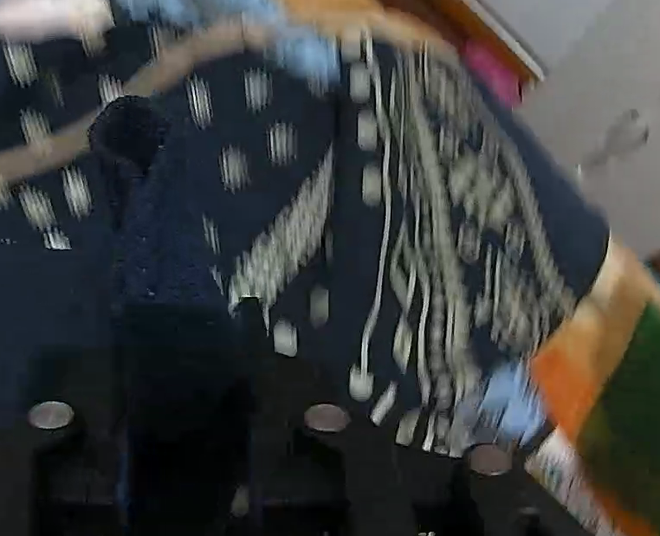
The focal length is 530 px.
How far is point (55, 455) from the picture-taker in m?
0.07

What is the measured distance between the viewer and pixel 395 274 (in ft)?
0.61

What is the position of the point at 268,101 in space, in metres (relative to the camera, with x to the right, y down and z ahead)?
(-0.022, -0.061, 0.190)

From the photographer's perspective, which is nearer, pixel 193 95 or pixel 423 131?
pixel 193 95

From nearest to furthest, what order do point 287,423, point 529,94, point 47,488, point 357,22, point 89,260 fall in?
point 47,488
point 287,423
point 89,260
point 357,22
point 529,94

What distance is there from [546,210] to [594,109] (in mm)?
679

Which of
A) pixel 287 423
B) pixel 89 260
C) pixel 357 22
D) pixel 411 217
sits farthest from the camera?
pixel 357 22

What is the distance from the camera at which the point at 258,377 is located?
0.297 feet

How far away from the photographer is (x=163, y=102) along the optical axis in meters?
0.17

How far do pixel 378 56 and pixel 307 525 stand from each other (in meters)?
0.19

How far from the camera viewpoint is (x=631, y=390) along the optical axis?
234 mm

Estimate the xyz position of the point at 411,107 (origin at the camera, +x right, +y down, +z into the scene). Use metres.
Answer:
(0.036, -0.065, 0.213)

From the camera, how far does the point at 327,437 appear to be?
78 millimetres

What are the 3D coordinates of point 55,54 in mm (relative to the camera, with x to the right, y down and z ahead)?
(-90, -71, 150)

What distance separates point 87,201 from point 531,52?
119.4 centimetres

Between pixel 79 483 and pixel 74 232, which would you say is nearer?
pixel 79 483

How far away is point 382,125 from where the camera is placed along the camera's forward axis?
0.20 meters

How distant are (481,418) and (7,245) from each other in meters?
0.18

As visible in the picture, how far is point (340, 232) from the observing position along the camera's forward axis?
0.18 meters

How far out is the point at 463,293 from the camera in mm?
200

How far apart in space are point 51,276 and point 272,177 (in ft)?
0.27

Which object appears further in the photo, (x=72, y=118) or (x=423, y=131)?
(x=423, y=131)

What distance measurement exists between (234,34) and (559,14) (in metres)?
1.10
